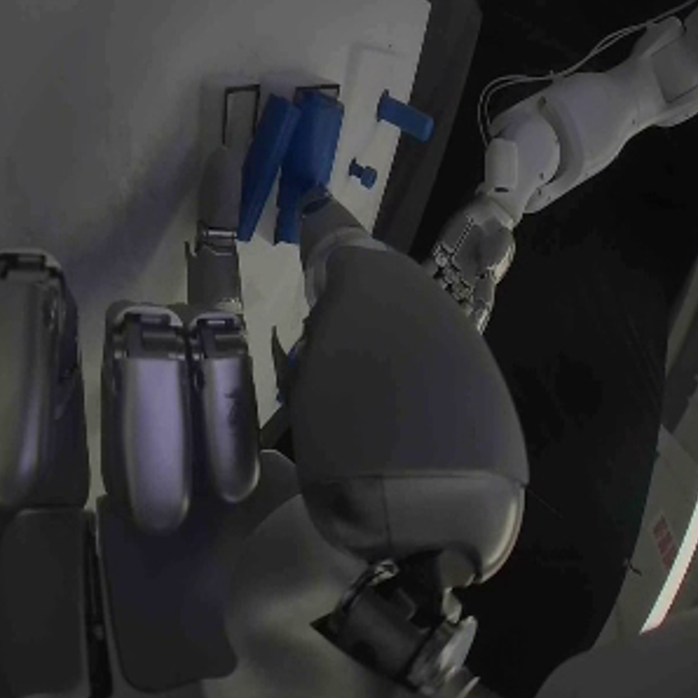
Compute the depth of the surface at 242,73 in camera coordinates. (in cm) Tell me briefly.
10.7cm or so.
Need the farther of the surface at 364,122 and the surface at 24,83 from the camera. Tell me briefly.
The surface at 364,122 is deeper.
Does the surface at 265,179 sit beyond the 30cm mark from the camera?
no
